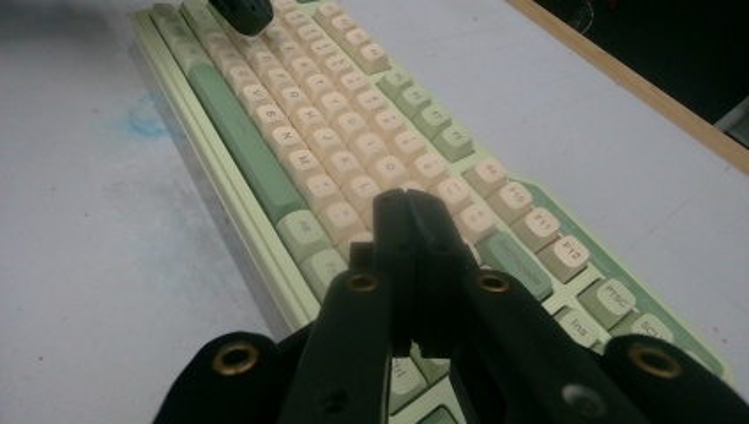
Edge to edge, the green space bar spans 1.6 cm.
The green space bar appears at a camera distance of 17.9 cm.
